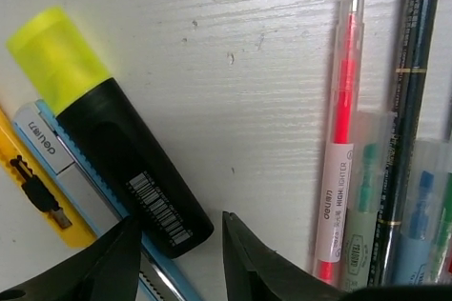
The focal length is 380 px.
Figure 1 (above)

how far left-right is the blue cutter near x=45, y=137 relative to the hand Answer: 2.2 in left.
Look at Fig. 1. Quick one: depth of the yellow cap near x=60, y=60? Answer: 5.3 in.
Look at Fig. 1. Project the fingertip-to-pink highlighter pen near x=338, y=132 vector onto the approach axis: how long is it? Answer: 0.9 in.
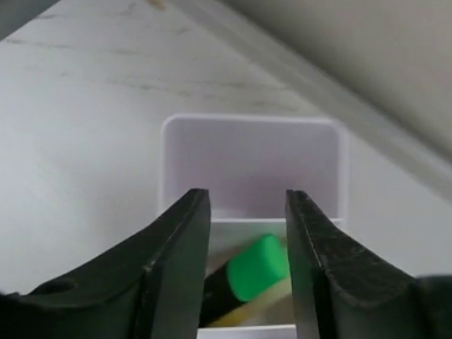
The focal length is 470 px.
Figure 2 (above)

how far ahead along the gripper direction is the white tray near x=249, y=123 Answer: 3.2 in.
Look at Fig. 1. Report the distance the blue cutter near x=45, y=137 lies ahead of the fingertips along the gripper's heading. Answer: 1.1 in.
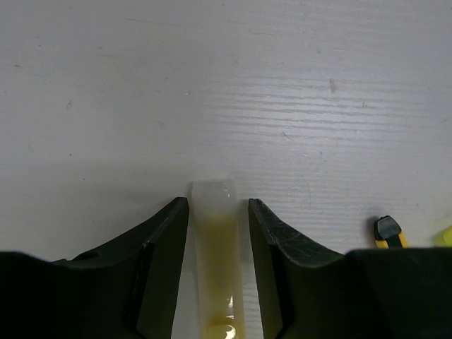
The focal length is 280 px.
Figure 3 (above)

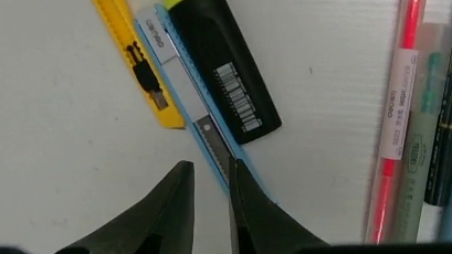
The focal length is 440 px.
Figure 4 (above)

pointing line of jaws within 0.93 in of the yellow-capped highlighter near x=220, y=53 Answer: Yep.
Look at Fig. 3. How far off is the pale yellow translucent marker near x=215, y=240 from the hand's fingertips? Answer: 0.8 in.
